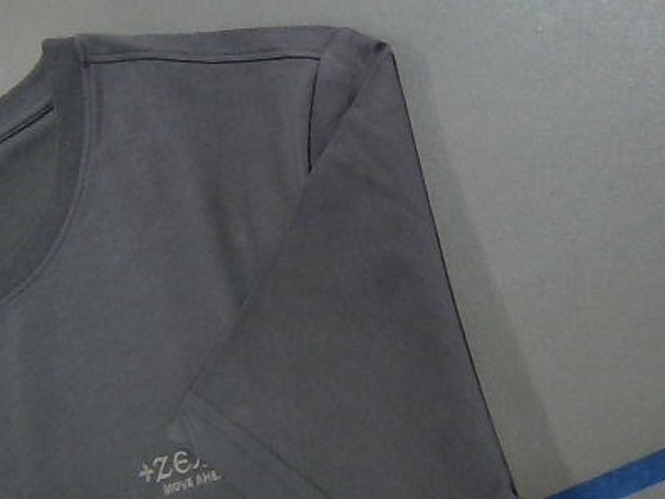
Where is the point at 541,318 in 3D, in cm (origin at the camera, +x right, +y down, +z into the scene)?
(7.8, 2.6, 28.5)

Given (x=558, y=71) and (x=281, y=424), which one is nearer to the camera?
(x=558, y=71)

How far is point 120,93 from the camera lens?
37.5 cm

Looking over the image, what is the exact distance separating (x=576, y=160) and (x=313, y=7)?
0.440 feet

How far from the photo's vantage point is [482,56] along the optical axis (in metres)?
0.30

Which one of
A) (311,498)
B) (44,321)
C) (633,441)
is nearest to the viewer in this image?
(633,441)

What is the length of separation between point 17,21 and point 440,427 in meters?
0.29

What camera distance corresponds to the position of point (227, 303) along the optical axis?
0.34 m

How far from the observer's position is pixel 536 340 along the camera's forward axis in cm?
28.5

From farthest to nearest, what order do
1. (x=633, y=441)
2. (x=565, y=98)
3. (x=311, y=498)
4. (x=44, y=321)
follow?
(x=44, y=321) → (x=311, y=498) → (x=565, y=98) → (x=633, y=441)

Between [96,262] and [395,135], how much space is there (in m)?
0.15

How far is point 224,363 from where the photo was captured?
0.34 metres

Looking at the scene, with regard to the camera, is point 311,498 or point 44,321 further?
point 44,321

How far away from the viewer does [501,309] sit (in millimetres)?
291

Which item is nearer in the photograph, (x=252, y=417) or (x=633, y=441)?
(x=633, y=441)

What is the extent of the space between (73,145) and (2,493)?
0.17 metres

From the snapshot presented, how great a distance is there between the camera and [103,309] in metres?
0.37

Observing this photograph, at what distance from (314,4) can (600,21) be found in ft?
0.40

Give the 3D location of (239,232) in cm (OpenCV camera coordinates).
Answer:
(-4.0, -0.7, 34.0)

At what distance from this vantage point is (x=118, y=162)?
371 mm

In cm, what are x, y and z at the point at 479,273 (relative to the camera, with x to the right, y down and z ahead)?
(5.7, 0.9, 29.6)

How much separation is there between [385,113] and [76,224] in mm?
161

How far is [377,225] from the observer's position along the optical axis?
31.3cm
